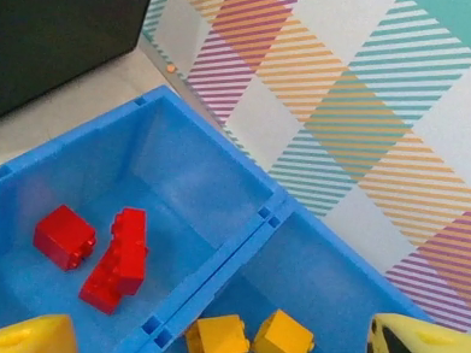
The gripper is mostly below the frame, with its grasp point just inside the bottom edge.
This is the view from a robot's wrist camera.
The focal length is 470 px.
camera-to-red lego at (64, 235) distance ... 38.7 centimeters.
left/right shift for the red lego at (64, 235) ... 12.6 centimeters to the left.
